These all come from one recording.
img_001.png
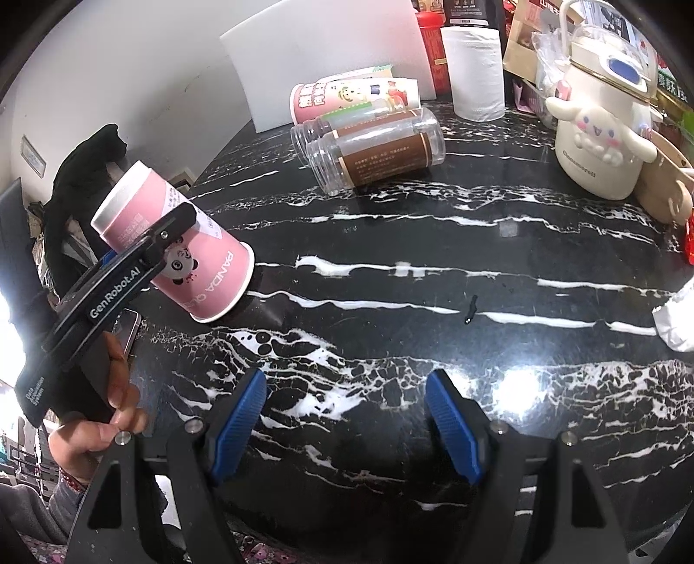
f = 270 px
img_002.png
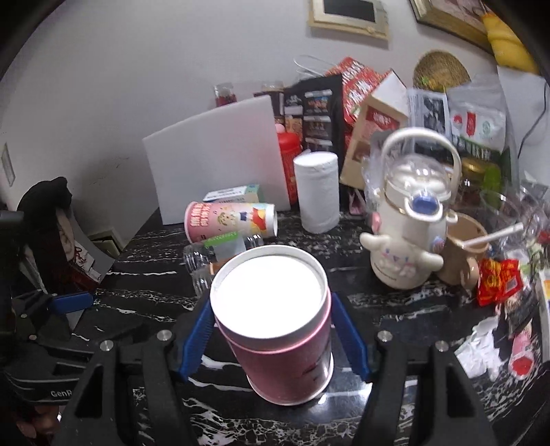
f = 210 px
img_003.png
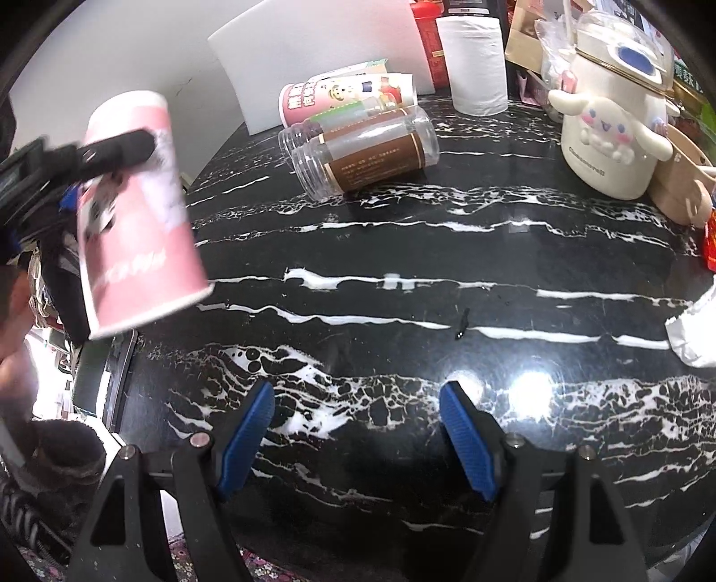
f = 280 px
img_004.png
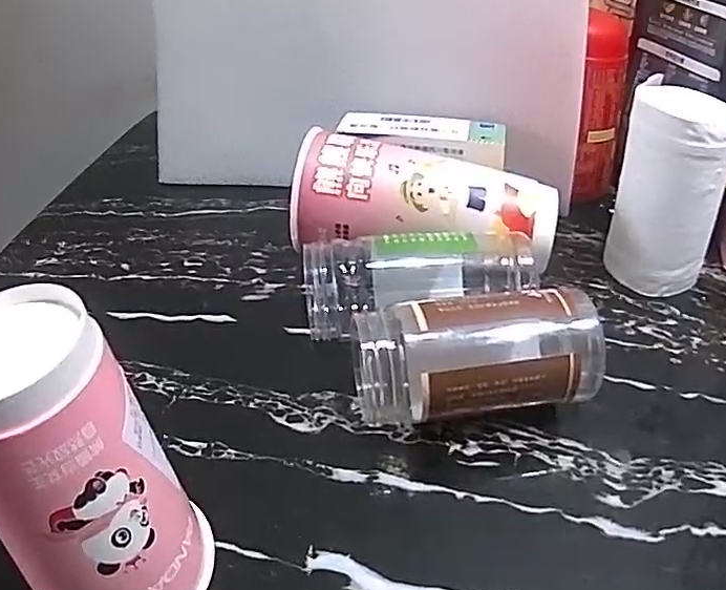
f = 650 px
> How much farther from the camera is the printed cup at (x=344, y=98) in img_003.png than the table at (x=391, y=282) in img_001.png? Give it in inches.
2.6in
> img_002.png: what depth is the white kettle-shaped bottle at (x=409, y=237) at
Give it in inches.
7.5in
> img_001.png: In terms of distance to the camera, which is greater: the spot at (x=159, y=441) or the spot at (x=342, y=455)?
the spot at (x=342, y=455)
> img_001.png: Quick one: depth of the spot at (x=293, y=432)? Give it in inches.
6.1in
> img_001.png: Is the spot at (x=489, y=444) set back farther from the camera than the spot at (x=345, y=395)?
no
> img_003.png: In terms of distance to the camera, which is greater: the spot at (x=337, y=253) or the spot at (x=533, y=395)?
the spot at (x=337, y=253)
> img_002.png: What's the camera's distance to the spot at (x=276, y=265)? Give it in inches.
4.1in
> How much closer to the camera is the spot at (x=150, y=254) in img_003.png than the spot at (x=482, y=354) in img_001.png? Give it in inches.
1.1in
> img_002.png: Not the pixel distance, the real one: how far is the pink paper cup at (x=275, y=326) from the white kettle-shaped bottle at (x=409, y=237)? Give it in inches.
7.2in
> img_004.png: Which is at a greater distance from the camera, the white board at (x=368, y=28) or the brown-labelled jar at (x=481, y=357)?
the white board
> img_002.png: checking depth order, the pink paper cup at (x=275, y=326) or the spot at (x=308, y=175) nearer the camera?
the pink paper cup at (x=275, y=326)
